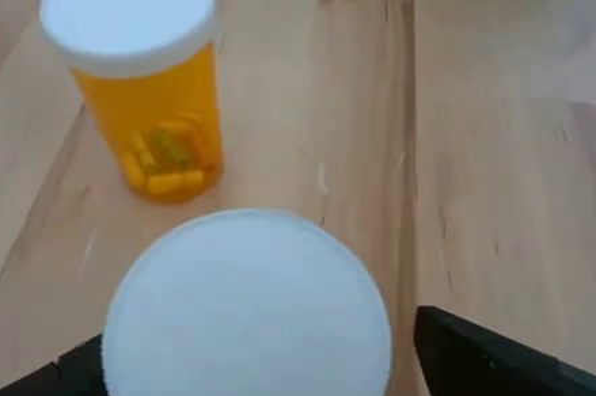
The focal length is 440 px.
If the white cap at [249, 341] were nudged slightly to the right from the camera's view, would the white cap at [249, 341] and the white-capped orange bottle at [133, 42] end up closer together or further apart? Further apart
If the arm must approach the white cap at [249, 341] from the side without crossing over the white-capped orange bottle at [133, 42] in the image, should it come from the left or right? Right
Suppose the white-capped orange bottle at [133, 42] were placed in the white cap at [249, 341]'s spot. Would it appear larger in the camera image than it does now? Yes
